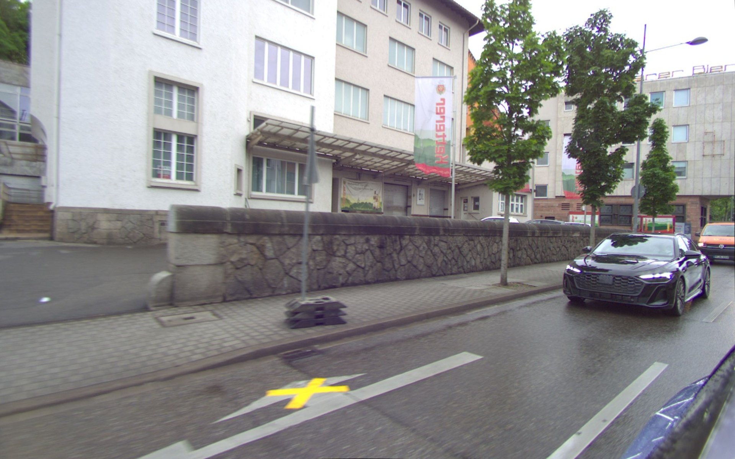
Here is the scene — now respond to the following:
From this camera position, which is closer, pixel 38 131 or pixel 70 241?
pixel 70 241

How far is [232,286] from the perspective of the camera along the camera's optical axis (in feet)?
21.9

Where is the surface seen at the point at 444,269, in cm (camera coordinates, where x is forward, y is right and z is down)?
(1059, 229, 118)

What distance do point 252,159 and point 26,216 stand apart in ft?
30.9

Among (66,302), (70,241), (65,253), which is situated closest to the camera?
(66,302)

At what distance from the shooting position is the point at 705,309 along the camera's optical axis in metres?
7.08

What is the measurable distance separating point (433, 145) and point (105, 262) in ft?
31.5

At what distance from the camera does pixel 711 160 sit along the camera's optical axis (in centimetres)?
3489

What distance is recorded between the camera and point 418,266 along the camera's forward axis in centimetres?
988

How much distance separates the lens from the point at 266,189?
19766 mm

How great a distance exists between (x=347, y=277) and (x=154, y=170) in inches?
409

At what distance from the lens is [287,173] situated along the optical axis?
20.5 metres

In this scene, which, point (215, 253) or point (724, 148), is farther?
point (724, 148)

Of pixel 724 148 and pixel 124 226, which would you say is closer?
pixel 124 226

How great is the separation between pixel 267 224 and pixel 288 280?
1.15 metres

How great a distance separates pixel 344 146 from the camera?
1994 cm

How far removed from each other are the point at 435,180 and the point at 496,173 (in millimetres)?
20555

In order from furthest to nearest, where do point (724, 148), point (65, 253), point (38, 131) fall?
point (724, 148)
point (38, 131)
point (65, 253)

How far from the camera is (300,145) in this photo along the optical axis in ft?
64.5

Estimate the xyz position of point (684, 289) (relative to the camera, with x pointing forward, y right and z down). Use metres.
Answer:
(6.74, 5.71, 1.10)

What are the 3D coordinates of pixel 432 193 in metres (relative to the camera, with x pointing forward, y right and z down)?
(30.53, 5.59, -2.43)

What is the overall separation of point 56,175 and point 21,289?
31.7 feet

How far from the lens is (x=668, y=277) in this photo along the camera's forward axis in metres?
6.69
